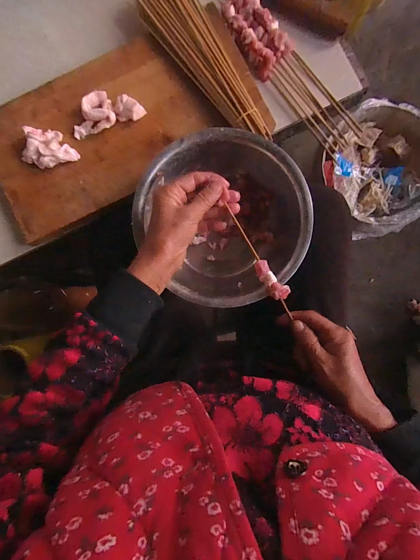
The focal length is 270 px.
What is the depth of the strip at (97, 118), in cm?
38.6
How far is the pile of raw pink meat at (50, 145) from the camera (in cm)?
38.1
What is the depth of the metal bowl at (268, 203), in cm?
38.3
